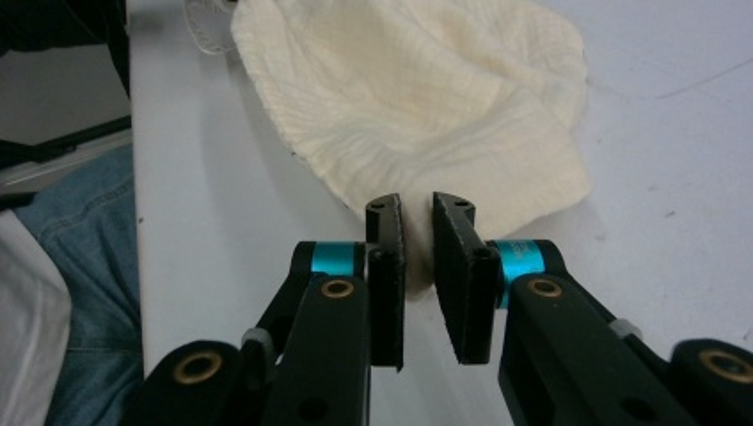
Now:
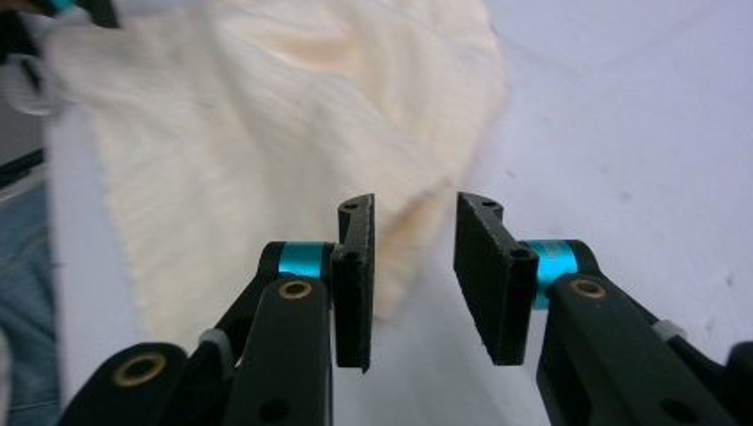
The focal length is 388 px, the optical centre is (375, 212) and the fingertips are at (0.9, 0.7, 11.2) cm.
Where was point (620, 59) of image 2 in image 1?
[675, 93]
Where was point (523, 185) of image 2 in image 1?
[580, 198]
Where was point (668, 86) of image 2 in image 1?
[718, 120]
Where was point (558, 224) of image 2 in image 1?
[605, 232]
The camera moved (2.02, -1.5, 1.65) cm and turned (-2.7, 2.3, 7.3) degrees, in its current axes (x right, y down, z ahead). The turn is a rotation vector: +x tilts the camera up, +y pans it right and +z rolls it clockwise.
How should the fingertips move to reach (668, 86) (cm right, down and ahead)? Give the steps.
Same point in image 1: (718, 120)
Lens distortion: small, but the shift is too small to rely on once the turn is undone
Depth ≈ 17.7 cm
Right of the camera = (x − centre x) × depth / focal length = (668 − 375) × 17.7 / 388 = 13.4 cm
Down from the camera = (y − centre y) × depth / focal length = (86 − 212) × 17.7 / 388 = -5.7 cm
Offset = (right, down, depth) − fingertips = (13.4, -5.7, 17.7) − (0.9, 0.7, 11.2) = (12.5, -6.4, 6.5) cm
Would the fingertips close on that exact spot? no
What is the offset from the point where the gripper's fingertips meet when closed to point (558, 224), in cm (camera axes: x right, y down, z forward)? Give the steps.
Same point in image 1: (605, 232)
Lens distortion: small
With the camera's turn undone = (605, 232) rotated by (2.7, -2.3, -7.3) degrees = (584, 186)
Disparity in y = 186 − 224 = -38 px
Pixels from centre = 186 − 212 = -26 px
Depth = (focal length × move down − pixels from centre × move ahead) / disparity = (388 × (-1.5) − (-26) × 1.65) / (-38) = (-582 − (-42.9)) / (-38) = -539.1 / (-38) = 14.2 cm
Right of the camera = (x − centre x) × depth / focal length = (558 − 375) × 14.2 / 388 = 6.7 cm
Down from the camera = (y − centre y) × depth / focal length = (224 − 212) × 14.2 / 388 = 0.4 cm
Offset = (right, down, depth) − fingertips = (6.7, 0.4, 14.2) − (0.9, 0.7, 11.2) = (5.8, -0.3, 3.0) cm
Would the fingertips close on that exact spot? no
